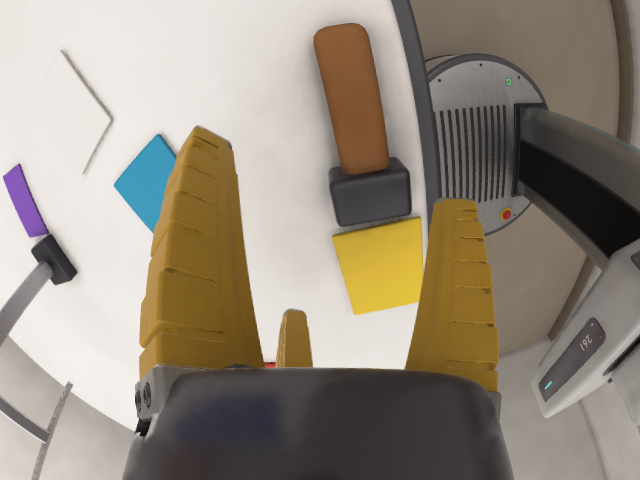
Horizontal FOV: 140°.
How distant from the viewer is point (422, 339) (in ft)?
0.215

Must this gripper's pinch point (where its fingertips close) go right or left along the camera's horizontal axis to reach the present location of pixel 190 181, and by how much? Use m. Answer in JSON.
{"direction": "left", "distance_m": 0.038}

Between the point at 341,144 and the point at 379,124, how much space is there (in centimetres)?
2.2

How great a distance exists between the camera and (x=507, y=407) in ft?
4.502

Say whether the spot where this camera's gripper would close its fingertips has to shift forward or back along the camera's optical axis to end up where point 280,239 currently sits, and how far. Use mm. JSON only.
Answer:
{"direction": "forward", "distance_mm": 52}

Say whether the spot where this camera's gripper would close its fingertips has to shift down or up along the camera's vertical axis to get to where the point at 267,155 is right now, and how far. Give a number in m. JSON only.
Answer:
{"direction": "up", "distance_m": 0.049}

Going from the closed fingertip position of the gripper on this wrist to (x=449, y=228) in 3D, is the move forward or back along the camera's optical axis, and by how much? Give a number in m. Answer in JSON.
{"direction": "back", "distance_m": 0.037}

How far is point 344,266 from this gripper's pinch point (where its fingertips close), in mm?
68

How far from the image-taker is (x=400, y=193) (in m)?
0.136

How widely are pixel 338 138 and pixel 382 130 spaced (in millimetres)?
23

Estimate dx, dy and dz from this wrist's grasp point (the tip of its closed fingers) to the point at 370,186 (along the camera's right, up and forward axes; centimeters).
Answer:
(2.6, 2.5, -0.2)

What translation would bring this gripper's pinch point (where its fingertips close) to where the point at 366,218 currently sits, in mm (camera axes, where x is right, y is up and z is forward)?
(26, 9, 10)

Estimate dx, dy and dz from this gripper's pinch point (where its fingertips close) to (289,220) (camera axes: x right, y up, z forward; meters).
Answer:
(-0.021, 0.010, 0.043)

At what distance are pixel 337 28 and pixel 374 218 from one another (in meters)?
0.103

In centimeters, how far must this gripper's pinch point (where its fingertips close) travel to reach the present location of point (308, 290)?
9.4

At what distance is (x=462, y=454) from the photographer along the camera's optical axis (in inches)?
0.86

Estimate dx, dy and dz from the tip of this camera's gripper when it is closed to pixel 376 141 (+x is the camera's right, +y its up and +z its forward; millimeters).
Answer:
(29, 47, -10)

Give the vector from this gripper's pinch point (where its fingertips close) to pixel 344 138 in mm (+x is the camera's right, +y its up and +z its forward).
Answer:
(12, 48, -9)

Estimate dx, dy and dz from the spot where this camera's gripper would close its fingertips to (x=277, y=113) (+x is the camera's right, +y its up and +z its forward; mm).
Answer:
(-25, 70, 2)

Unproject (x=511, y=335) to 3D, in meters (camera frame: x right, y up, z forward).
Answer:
(1.481, -0.739, 1.559)
